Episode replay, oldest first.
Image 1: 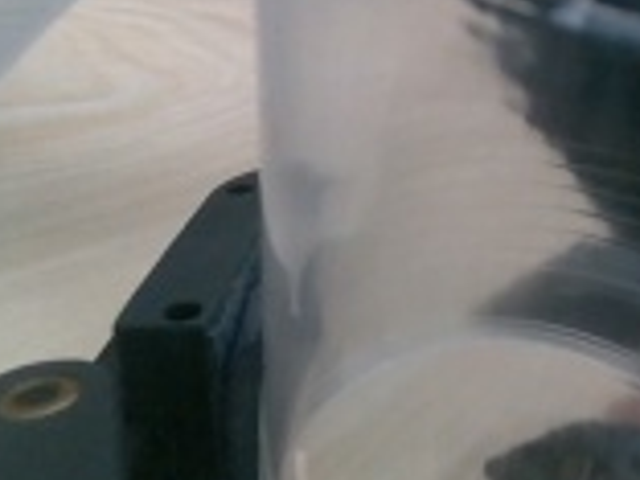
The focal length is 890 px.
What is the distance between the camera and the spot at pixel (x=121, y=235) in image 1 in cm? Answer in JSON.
{"answer_cm": 25.6}
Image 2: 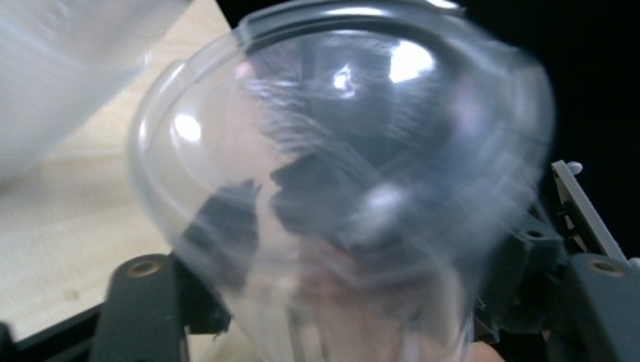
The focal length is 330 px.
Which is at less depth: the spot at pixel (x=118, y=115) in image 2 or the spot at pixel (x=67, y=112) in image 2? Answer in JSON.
{"answer": "spot at pixel (x=67, y=112) in image 2"}
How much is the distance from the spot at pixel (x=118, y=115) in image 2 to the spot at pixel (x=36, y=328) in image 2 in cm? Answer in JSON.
{"answer_cm": 15.4}
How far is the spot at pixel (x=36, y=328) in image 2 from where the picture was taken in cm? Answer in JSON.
{"answer_cm": 14.4}
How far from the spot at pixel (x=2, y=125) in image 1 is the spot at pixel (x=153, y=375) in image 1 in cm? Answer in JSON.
{"answer_cm": 18.6}
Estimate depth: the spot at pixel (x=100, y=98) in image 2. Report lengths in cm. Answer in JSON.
{"answer_cm": 14.0}
